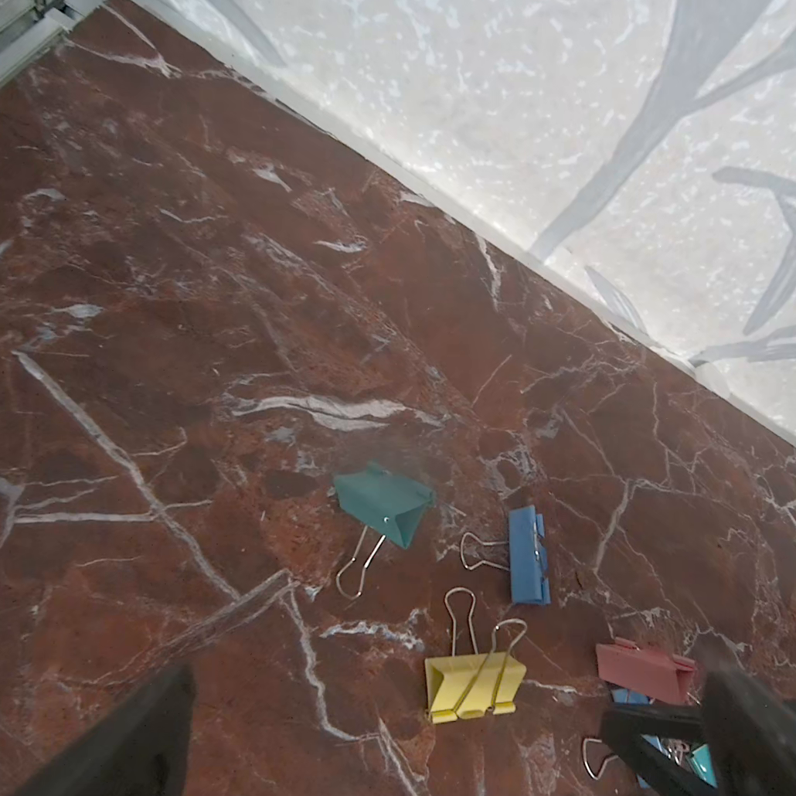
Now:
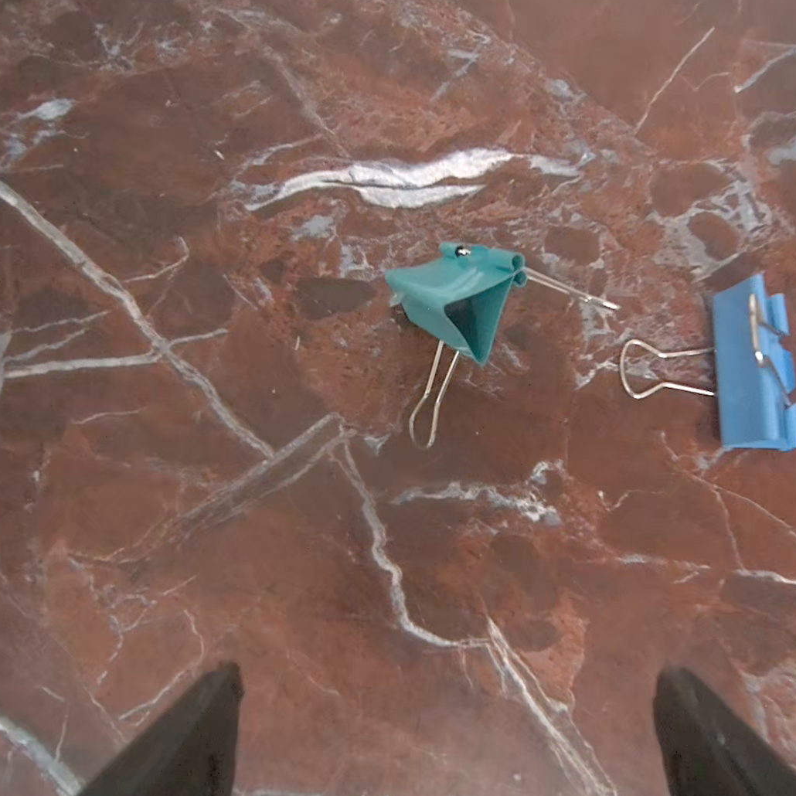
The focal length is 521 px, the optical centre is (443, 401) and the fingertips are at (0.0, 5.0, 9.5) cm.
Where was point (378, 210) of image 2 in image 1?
[323, 429]
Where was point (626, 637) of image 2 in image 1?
[459, 726]
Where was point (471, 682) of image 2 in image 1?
[366, 765]
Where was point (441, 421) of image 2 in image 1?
[365, 581]
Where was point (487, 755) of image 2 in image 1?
out of view
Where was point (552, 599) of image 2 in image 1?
[417, 702]
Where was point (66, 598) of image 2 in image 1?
[52, 718]
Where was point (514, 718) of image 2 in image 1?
[392, 789]
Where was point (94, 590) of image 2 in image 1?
[80, 709]
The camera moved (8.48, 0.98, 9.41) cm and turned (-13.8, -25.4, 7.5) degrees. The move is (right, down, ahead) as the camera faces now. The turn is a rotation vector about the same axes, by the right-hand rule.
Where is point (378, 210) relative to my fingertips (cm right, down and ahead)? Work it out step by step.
Same point in image 1: (323, 429)
Lens distortion: small
With the camera's turn undone = (323, 429) rotated by (13.8, 25.4, -7.5) degrees = (555, 301)
Shift in x = 555 − 378 = 177 px
Pixels from centre = 555 − 443 = 112 px
Depth = (focal length × move right − pixels from centre × move ahead) / shift = (521 × 8.48 − 112 × 9.41) / 177 = (4418.08 − 1053.92) / 177 = 3364.16 / 177 = 19.0 cm
Right of the camera ≈ -2.4 cm
Down from the camera ≈ -6.5 cm
From the fingertips = (right, down, depth) − fingertips = (-2.4, -6.5, 19.0) − (0.0, 5.0, 9.5) = (-2.4, -11.5, 9.5) cm
Is that point where the fingertips would close? no
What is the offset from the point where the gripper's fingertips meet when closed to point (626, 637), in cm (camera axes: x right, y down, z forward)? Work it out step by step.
Same point in image 1: (459, 726)
Lens distortion: small
With the camera's turn undone = (459, 726) rotated by (13.8, 25.4, -7.5) degrees = (731, 580)
Shift in x = 731 − 626 = 105 px
Pixels from centre = 731 − 443 = 288 px
Depth = (focal length × move right − pixels from centre × move ahead) / shift = (521 × 8.48 − 288 × 9.41) / 105 = (4418.08 − 2710.08) / 105 = 1708 / 105 = 16.3 cm
Right of the camera ≈ 5.7 cm
Down from the camera ≈ 6.9 cm
From the fingertips = (right, down, depth) − fingertips = (5.7, 6.9, 16.3) − (0.0, 5.0, 9.5) = (5.7, 1.9, 6.8) cm
Is that point where the fingertips would close? no
